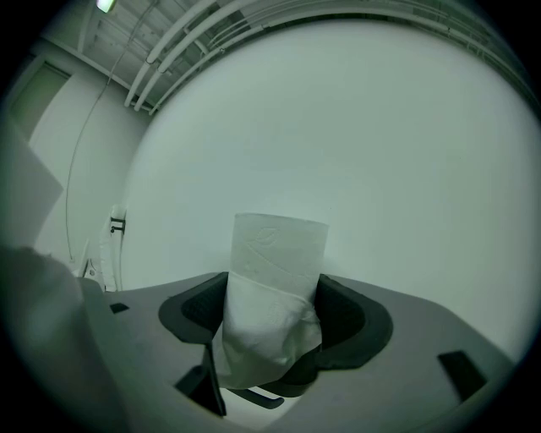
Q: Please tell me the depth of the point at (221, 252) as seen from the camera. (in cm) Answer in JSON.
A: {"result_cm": 20.9}
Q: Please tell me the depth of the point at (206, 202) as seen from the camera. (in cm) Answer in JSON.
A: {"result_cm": 24.7}
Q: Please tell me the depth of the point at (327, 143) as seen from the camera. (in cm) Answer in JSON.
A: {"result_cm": 17.3}
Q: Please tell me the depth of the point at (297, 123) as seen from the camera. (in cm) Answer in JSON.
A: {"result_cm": 20.1}
